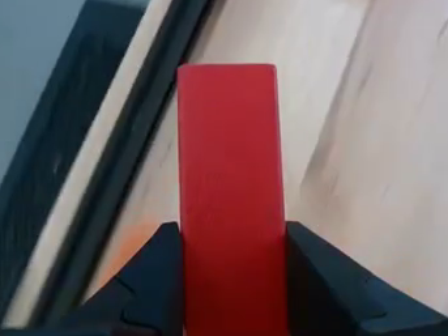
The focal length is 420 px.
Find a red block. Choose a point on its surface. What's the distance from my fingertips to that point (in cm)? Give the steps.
Where the fingertips would meet: pixel (226, 245), depth ≈ 11.0 cm
Red block: pixel (227, 106), depth ≈ 10.5 cm
Forward = object depth - fingertip depth = 10.5 - 11.0 = -0.5 cm
Right of the fingertips ≈ 0.0 cm
Down from the fingertips ≈ -3.5 cm
Distance = √(forward² + right² + down²) = √((-0.5)² + 0.0² + (-3.5)²) = 3.5 cm
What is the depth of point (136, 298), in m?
0.07
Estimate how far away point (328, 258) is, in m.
0.08
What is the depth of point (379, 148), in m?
0.24
